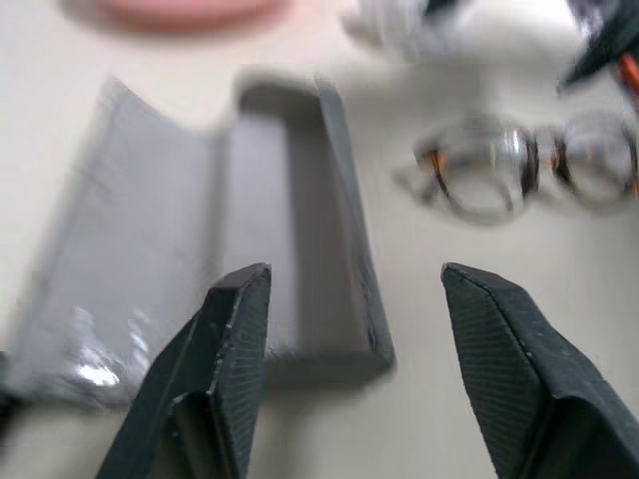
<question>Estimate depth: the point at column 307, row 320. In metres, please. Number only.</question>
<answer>0.149</answer>
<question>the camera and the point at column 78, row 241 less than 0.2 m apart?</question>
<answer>yep</answer>
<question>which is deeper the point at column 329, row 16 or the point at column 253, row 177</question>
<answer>point at column 329, row 16</answer>
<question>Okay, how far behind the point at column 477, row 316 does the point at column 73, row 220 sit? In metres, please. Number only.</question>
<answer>0.092</answer>
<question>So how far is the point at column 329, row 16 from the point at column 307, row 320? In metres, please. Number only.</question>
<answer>0.269</answer>
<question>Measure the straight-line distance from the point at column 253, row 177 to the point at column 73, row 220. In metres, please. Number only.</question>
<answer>0.083</answer>
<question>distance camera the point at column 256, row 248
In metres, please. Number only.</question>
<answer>0.172</answer>
